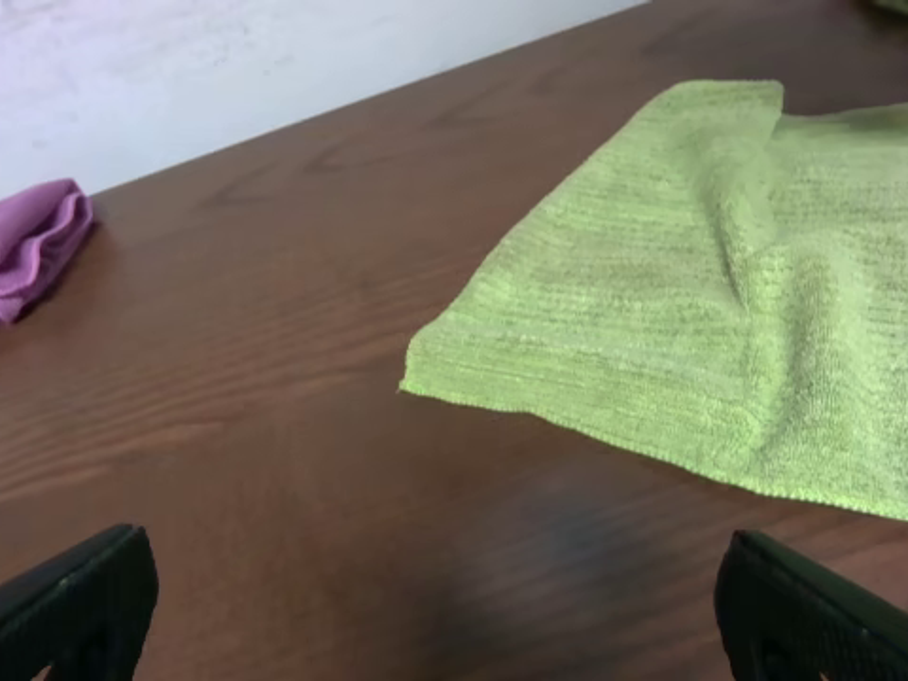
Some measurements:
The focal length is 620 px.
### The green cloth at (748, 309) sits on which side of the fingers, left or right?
right

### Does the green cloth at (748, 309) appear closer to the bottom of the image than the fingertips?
no

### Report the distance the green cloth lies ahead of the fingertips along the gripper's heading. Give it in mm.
205 millimeters

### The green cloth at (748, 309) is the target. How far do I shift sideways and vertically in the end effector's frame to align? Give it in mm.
156 millimeters to the right; 45 millimeters down

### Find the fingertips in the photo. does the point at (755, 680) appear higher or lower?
lower

